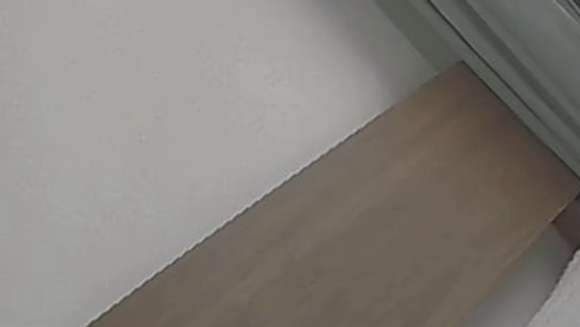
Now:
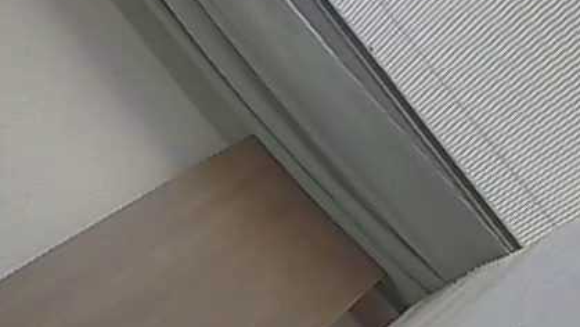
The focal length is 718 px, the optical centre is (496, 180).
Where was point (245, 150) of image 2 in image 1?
[457, 74]
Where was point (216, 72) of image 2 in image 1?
[428, 4]
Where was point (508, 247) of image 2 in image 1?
out of view
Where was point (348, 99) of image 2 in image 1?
[557, 27]
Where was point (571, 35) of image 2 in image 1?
out of view
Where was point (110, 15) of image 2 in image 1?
out of view
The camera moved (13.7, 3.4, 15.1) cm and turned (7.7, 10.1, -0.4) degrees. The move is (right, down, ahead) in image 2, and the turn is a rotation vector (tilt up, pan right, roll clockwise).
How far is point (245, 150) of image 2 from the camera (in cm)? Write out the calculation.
In image 1: (457, 74)
Lens distortion: too large to triangulate
Depth ≈ 138.4 cm
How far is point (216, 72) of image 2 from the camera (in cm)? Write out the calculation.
In image 1: (428, 4)
Lens distortion: too large to triangulate
Depth ≈ 133.3 cm
